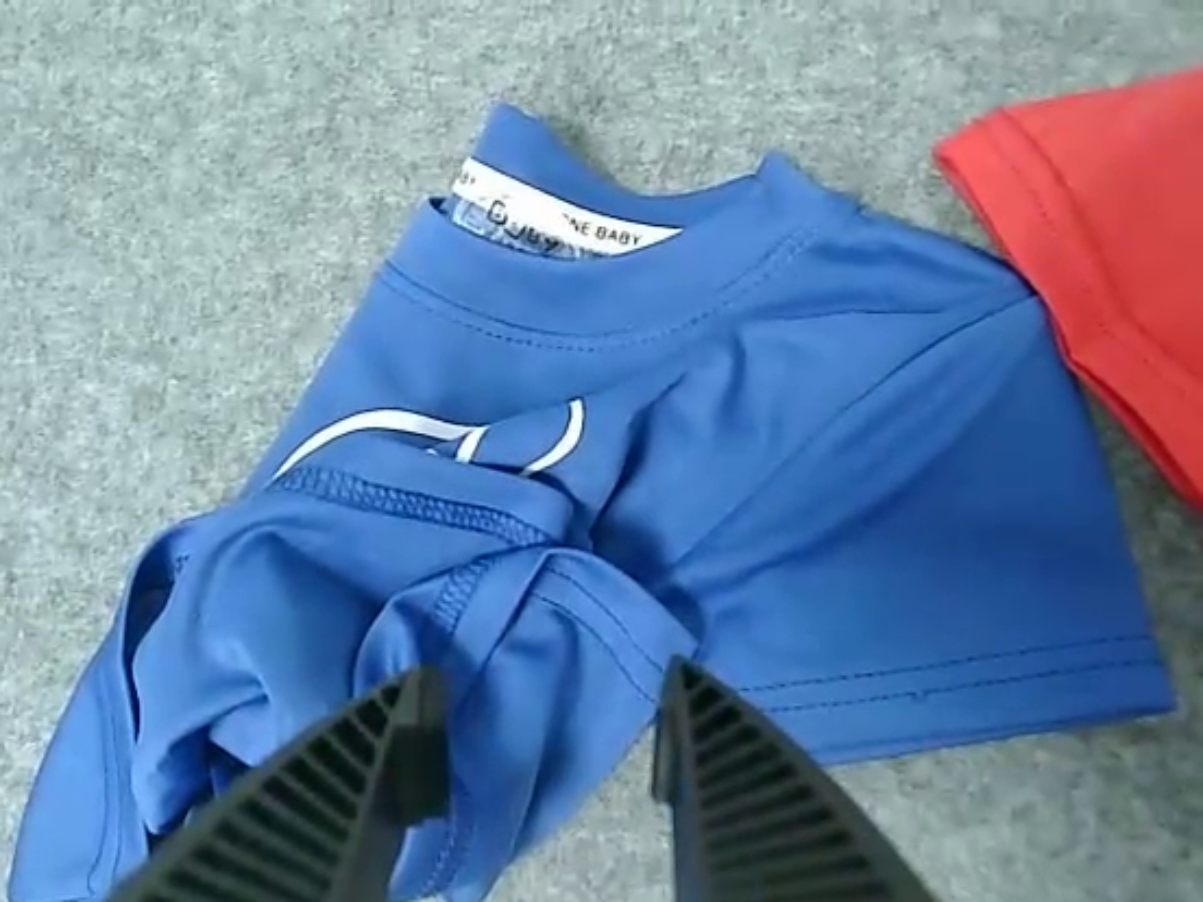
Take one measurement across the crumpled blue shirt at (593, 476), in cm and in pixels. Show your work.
True size ≈ 23.9 cm
Edges: (116, 614), (1056, 344)
Size in pixels = √((1056 - 116)² + (614 - 344)²) = 978 px
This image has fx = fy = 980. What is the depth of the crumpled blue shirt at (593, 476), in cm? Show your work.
Depth = focal length · true size / size in pixels = 980 · 23.9 / 978 = 23.9 cm
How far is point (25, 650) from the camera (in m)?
0.308
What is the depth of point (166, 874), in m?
0.091
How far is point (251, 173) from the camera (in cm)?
31.4
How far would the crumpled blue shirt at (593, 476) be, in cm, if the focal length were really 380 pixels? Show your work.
Depth = focal length · true size / size in pixels = 380 · 23.9 / 978 = 9.3 cm
